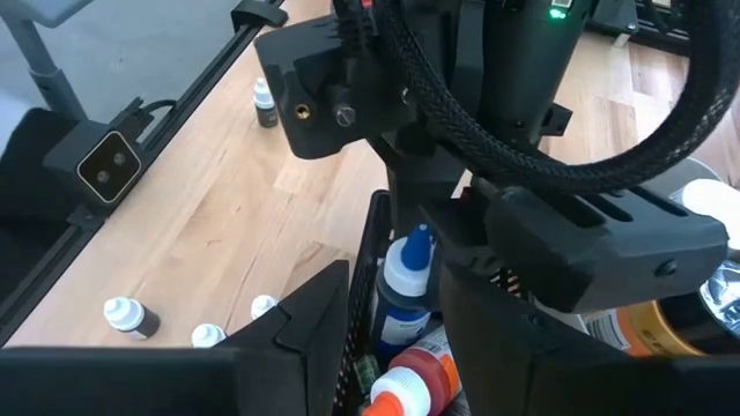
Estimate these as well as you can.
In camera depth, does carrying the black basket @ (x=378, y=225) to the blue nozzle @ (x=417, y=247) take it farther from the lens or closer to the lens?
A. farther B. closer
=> B
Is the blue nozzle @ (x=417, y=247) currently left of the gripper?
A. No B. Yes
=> A
